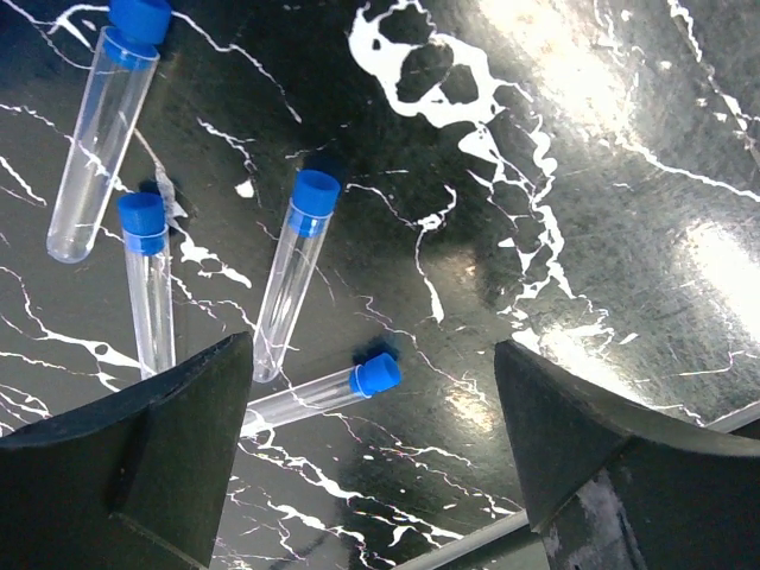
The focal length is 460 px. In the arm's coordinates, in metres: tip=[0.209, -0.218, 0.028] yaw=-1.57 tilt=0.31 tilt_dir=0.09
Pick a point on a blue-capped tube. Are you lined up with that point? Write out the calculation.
Blue-capped tube: pixel (315, 192)
Spot straight below the gripper: (378, 314)
Gap right in the picture ≈ -0.018 m
Gap up in the picture ≈ 0.049 m
Picture right, in the arm's axes = (cos(yaw), sin(yaw)) = (cos(-1.57), sin(-1.57)) = (0.001, -1.000)
Picture up, in the arm's axes = (-sin(yaw), cos(yaw)) = (1.000, 0.001)
Move = gap right · picture right + gap up · picture up = -0.018 · (0.001, -1.000) + 0.049 · (1.000, 0.001) = (0.049, 0.018) m
Target = tip + move = (0.209, -0.218) + (0.049, 0.018) = (0.258, -0.200) m
Length of the move = √(0.049² + 0.018²) = 0.052 m
Lined up (within 0.02 m)? 0.052 ≥ 0.02, so no
